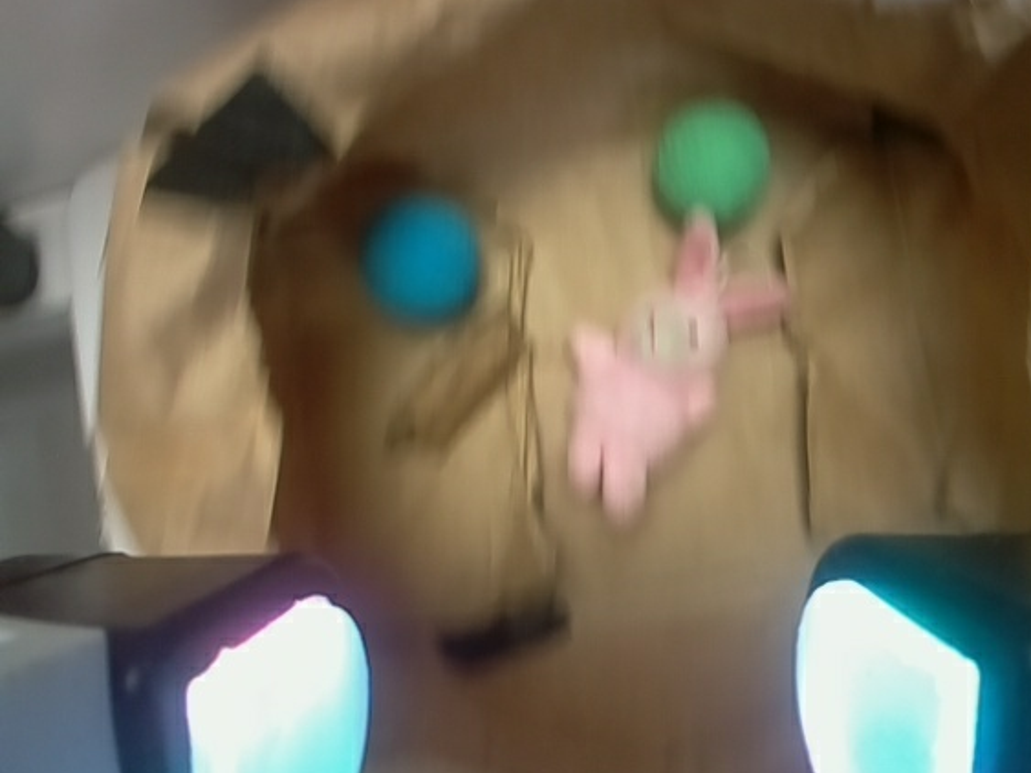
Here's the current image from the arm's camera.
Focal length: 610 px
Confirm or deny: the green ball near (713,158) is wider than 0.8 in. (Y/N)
Y.

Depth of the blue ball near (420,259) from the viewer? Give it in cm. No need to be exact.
Roughly 19 cm.

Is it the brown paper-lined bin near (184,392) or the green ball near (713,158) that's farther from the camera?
The green ball.

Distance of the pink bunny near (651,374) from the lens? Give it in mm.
Roughly 198 mm.

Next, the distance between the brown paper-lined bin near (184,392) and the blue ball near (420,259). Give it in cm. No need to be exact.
Roughly 8 cm.

